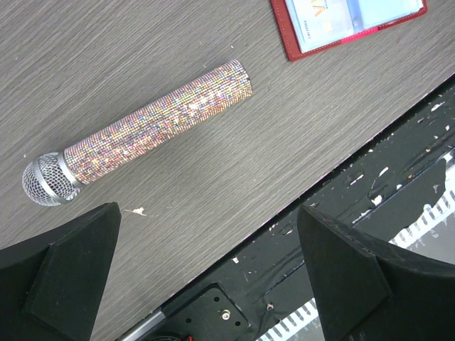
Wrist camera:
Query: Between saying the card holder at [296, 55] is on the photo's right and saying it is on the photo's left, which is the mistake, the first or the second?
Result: the second
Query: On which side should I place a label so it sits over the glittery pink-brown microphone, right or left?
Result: left
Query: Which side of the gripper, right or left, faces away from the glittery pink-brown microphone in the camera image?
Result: right
